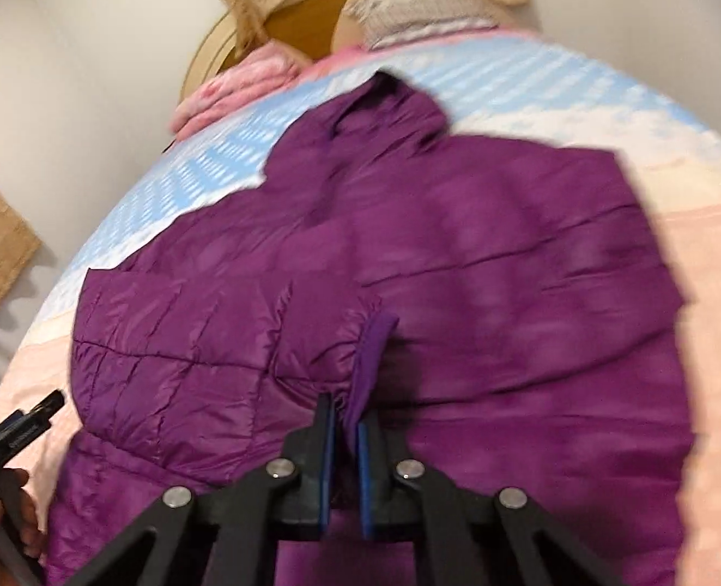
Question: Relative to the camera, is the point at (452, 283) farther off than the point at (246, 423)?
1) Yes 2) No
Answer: 1

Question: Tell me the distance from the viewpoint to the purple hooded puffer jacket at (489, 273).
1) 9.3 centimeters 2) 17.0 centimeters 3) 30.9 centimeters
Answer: 2

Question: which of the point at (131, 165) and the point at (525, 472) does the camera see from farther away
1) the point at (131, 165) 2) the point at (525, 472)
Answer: 1

